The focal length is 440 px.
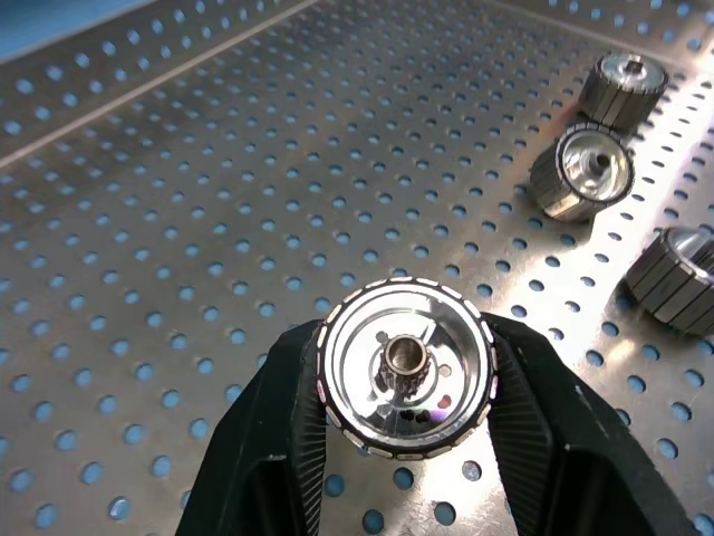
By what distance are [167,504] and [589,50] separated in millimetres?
355

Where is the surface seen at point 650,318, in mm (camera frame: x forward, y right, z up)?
(180, 121, -20)

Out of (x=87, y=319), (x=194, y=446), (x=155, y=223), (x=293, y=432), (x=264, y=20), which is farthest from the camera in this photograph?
(x=264, y=20)

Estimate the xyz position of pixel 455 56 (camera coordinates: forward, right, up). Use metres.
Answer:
(0.298, 0.067, 0.146)

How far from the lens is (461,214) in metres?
0.215

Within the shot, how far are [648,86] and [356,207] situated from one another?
0.550ft

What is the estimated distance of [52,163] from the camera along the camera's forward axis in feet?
0.752

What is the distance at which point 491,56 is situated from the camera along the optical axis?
29.9cm

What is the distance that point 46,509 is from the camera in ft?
0.449

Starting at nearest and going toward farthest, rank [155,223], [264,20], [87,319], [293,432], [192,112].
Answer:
[293,432]
[87,319]
[155,223]
[192,112]
[264,20]

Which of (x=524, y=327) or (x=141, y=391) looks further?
(x=141, y=391)

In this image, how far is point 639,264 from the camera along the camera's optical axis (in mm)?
177

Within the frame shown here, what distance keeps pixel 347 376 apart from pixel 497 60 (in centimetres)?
27.8

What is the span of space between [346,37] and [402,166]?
13.9 cm

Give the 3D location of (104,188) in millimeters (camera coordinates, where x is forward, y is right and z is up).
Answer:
(222, -129, 42)

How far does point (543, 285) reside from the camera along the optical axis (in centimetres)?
18.9

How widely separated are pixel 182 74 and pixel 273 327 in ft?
0.627

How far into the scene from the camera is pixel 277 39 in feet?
0.995

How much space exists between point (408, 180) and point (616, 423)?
17.7 cm

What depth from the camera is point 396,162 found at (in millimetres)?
234

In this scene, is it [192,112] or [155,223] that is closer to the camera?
[155,223]

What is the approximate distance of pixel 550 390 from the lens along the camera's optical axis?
0.237ft

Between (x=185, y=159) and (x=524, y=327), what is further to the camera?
(x=185, y=159)
